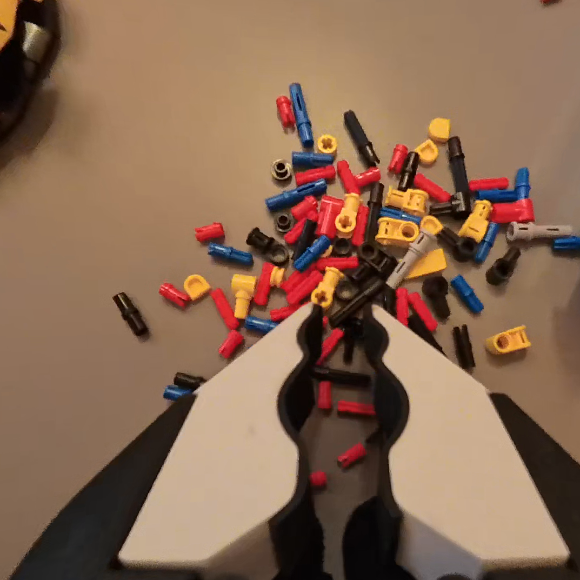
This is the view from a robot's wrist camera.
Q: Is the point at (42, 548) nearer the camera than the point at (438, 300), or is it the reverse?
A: point at (42, 548)
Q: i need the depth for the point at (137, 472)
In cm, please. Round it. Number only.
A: 8
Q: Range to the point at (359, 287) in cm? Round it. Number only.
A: 16
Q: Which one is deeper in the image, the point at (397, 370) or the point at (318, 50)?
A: point at (318, 50)
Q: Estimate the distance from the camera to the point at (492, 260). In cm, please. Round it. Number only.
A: 16
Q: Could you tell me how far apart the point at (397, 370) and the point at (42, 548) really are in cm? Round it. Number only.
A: 7
